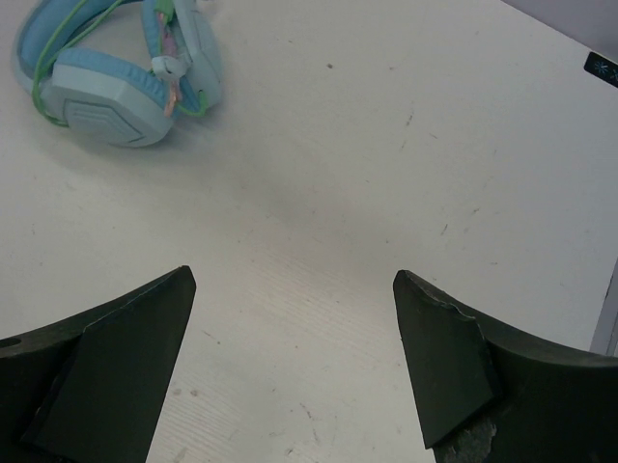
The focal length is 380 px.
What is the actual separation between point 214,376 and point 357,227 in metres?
0.200

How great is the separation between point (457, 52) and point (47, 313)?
1.738 feet

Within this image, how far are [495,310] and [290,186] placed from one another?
24.7 cm

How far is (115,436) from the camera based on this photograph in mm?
92

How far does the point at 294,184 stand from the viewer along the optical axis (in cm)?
39.8

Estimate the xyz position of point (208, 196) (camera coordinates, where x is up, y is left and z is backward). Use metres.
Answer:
(0.042, 0.103, -0.386)

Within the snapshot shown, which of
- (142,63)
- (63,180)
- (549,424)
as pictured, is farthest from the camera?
(142,63)

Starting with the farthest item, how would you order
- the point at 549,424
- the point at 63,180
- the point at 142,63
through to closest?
the point at 142,63 > the point at 63,180 > the point at 549,424

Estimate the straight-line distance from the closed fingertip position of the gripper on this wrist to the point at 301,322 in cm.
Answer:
22.5

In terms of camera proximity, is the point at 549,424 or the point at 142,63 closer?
the point at 549,424

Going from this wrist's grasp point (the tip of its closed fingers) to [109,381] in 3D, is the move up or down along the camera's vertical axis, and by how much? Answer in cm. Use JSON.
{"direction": "down", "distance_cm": 1.8}

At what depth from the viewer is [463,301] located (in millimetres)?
385

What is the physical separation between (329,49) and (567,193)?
0.320 m

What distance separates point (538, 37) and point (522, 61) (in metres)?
0.047

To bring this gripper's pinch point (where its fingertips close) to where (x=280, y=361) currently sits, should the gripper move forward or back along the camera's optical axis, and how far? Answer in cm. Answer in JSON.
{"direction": "forward", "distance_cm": 20.4}

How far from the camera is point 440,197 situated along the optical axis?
16.15 inches

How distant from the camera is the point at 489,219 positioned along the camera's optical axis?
409mm

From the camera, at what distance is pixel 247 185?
0.393 m

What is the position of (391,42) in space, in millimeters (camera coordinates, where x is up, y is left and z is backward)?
(235, -100, -454)

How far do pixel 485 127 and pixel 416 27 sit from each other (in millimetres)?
153

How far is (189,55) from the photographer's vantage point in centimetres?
32.3

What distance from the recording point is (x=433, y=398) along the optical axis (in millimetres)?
106

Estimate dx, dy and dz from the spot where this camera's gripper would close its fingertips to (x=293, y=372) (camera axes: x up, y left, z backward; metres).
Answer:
(-0.110, 0.009, -0.203)

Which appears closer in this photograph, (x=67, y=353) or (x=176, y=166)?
(x=67, y=353)

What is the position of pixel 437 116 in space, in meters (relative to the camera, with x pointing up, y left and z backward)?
(0.140, -0.149, -0.435)

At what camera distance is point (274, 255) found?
1.239 feet

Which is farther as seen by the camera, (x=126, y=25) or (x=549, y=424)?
(x=126, y=25)
